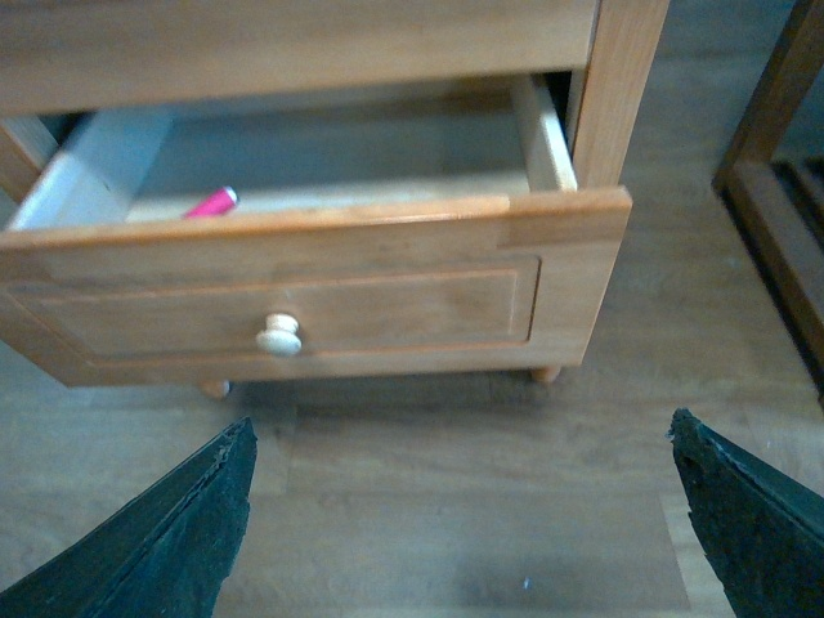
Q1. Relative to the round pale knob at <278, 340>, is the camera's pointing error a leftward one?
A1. No.

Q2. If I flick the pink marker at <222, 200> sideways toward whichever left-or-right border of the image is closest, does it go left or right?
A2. Left.

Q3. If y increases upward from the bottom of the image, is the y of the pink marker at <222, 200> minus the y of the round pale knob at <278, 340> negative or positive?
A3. Positive.

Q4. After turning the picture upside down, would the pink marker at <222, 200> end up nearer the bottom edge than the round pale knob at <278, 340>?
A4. Yes.

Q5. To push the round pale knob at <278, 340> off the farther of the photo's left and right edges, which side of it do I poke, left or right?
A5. Left.

